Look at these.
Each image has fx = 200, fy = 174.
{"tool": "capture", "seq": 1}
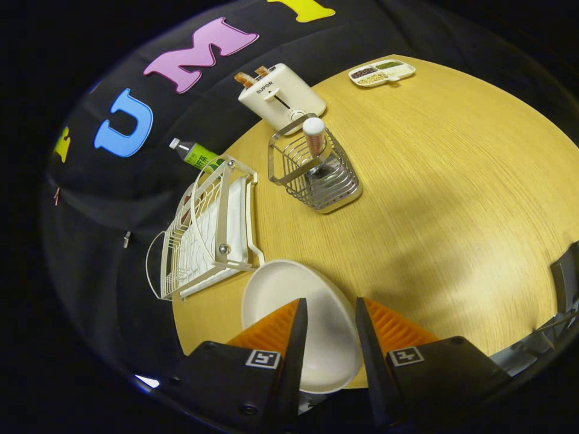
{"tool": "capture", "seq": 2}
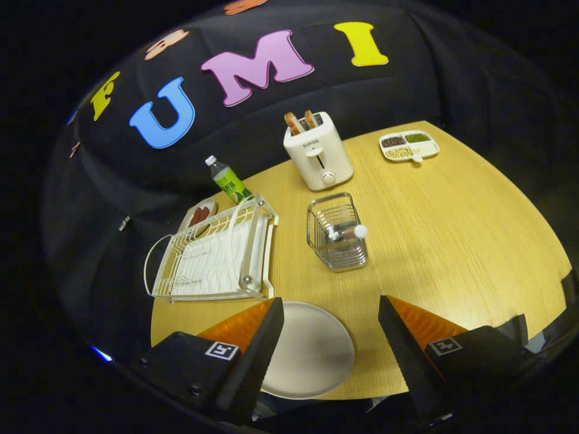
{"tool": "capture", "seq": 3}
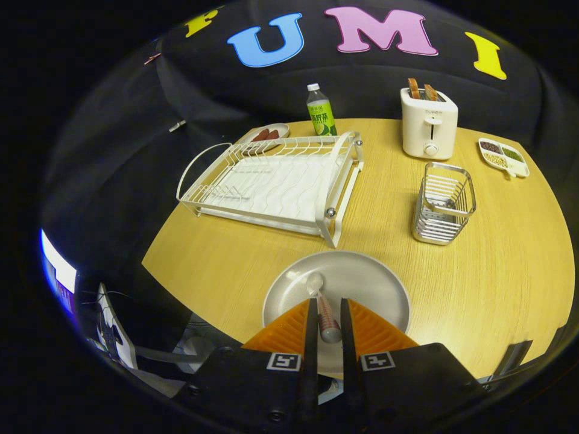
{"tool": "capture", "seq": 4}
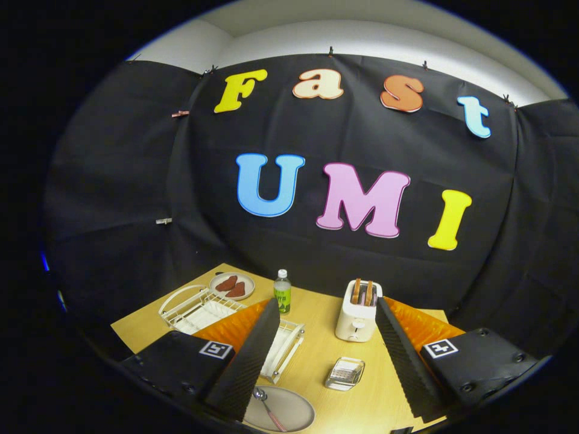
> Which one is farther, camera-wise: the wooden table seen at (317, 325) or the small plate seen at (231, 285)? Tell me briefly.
The small plate, by depth.
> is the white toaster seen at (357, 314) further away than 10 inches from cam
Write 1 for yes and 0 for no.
1
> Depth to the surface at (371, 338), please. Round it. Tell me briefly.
Roughly 19 inches from the viewpoint.
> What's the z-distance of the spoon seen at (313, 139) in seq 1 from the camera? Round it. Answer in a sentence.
The spoon seen at (313, 139) in seq 1 sits about 4 inches away.
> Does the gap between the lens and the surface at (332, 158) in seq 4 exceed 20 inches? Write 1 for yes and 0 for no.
1
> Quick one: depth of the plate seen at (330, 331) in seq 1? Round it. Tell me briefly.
Close to 7 inches.
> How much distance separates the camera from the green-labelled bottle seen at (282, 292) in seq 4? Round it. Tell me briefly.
Roughly 24 inches from the viewpoint.
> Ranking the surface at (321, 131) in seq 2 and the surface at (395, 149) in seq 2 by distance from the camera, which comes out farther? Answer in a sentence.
The surface at (395, 149) in seq 2 is deeper.
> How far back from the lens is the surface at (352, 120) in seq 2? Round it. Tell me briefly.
Roughly 27 inches from the viewpoint.
